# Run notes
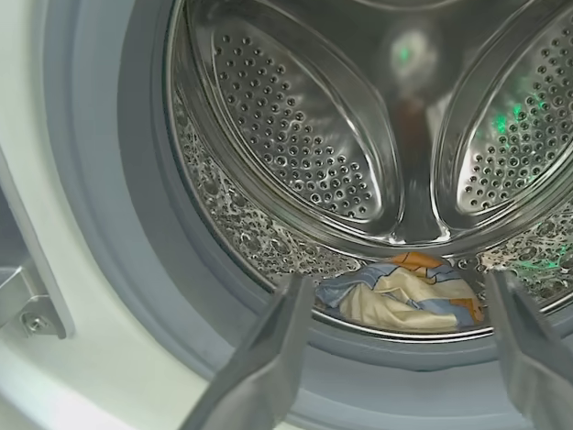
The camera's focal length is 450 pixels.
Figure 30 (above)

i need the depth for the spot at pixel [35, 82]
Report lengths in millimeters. 172
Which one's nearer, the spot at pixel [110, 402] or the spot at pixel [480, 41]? spot at pixel [110, 402]
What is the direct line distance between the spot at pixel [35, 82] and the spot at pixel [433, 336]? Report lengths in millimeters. 267
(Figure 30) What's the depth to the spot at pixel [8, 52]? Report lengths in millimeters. 169
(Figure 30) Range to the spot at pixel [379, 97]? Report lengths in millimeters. 490
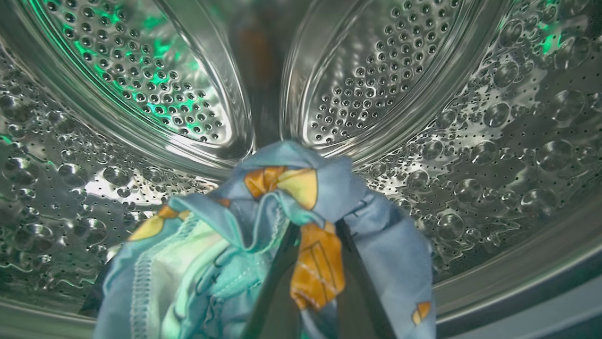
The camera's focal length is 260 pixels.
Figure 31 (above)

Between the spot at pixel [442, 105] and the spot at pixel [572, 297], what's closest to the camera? spot at pixel [572, 297]
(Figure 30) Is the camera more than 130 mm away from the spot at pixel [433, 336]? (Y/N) Y
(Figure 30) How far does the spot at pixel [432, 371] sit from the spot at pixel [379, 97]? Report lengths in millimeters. 317
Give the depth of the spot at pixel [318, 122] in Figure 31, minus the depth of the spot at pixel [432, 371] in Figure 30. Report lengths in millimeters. 85
